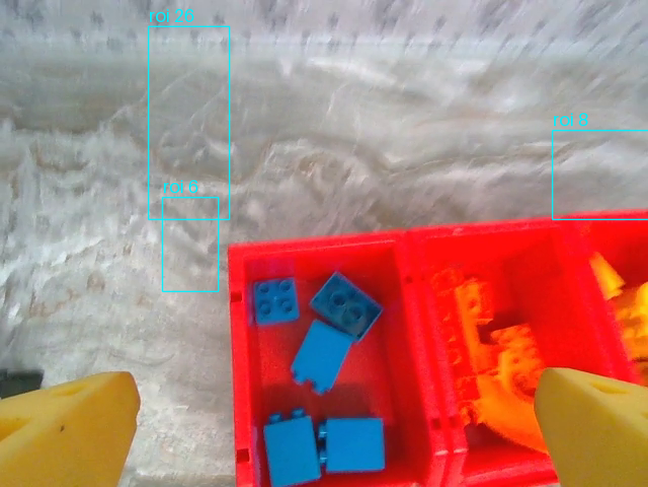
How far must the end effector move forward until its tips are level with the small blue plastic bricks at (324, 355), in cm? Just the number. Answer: 15.1
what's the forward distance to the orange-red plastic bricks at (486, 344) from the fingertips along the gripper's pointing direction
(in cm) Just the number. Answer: 18.2
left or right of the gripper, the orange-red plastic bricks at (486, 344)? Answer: right
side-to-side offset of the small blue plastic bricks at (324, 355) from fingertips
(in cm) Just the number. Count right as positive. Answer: -0.6
